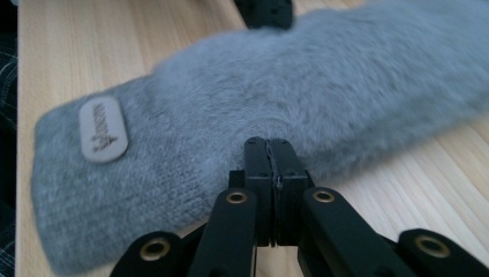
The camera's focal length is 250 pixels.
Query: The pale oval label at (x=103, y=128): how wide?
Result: 21 mm
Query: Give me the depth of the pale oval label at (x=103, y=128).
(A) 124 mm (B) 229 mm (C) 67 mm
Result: A
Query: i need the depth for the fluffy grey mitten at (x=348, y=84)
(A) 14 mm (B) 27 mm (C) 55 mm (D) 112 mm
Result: D
